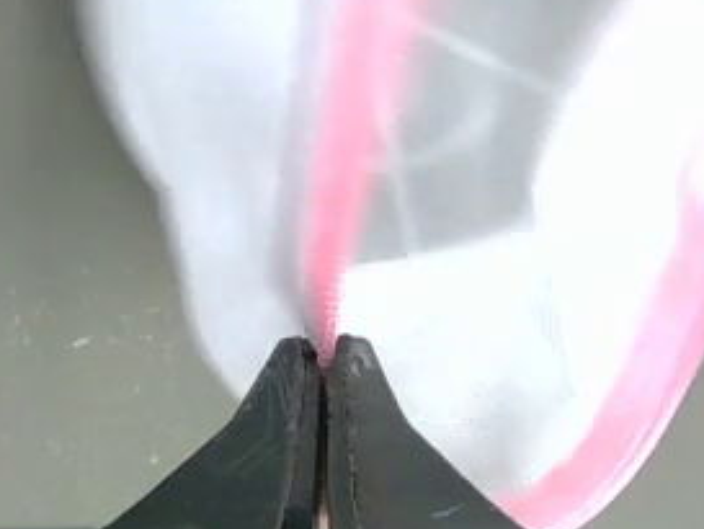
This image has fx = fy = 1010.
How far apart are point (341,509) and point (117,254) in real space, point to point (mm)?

169

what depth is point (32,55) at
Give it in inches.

8.7

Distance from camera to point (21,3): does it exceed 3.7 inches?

yep

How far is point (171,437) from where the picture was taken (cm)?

26.6

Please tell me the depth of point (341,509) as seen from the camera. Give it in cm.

8.7

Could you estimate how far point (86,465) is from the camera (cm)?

25.3

